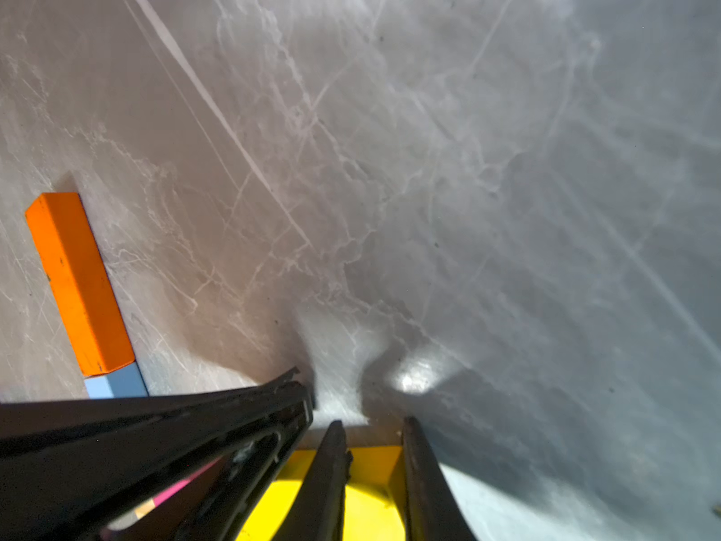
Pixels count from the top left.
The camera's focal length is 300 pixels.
Q: From the jaws, how far left or right is the yellow block at (374, 497)? A rough figure will do.
A: From here, 1 millimeter left.
